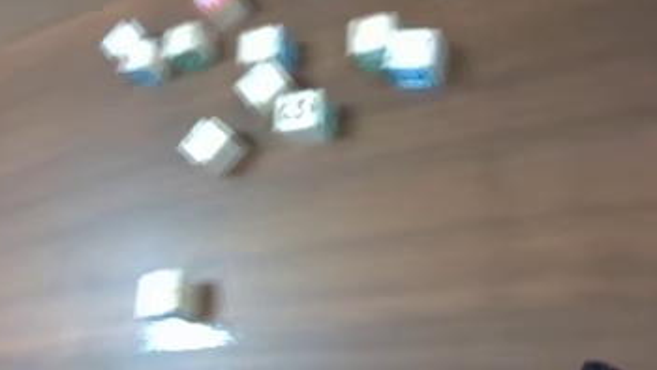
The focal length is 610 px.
Estimate the true distance between the spot at x=580, y=64 and the spot at x=462, y=42. A rough figure will do.
Roughly 3 in in a straight line.
In this picture, how far from the camera is the spot at x=301, y=173? A rough figure will do.
Depth: 18 in.
camera to the spot at x=562, y=21 distance pls
A rough figure will do.
It's roughly 17 in from the lens.
What's the distance between the spot at x=301, y=173 and the spot at x=562, y=21? A rough figure will do.
I'd say 8 in.
Say the depth of the spot at x=462, y=42. A rough figure will do.
Depth: 18 in.
how far away is the spot at x=111, y=231 from the camera in this shot
A rough figure will do.
Looks like 21 in.
